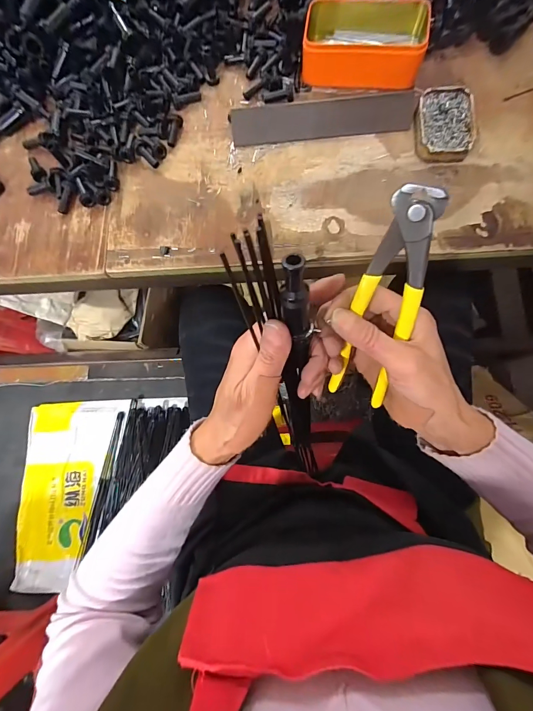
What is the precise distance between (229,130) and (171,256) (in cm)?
18.2

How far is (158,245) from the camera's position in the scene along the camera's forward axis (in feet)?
1.351

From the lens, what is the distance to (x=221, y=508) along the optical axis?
1.431 ft

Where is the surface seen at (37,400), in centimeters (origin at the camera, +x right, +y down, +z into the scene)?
(-77.3, 15.1, 113.8)

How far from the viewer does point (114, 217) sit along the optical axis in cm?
42.3

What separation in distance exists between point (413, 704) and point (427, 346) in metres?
0.201

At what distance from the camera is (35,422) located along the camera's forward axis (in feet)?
3.650

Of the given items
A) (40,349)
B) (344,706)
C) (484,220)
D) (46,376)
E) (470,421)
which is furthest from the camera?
(46,376)

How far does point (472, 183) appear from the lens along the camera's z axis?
39.3cm

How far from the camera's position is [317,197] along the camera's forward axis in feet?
1.343

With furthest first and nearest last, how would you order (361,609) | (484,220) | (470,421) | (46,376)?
(46,376) → (484,220) → (470,421) → (361,609)

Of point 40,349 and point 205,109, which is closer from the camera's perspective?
point 205,109

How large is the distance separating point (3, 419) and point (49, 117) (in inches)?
41.50

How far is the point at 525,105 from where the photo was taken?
401 millimetres

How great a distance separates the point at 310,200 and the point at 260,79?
0.183 m

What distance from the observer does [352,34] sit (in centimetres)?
43.4

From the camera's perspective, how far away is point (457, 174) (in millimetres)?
396

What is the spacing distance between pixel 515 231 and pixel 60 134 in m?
0.566

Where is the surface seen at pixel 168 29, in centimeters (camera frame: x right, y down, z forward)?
(-12.8, -42.7, 44.2)

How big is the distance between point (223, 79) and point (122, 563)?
1.887 ft

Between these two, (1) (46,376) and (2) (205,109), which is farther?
(1) (46,376)

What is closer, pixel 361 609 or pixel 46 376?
pixel 361 609

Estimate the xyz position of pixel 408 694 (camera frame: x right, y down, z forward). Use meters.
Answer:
(0.074, 0.178, 0.177)
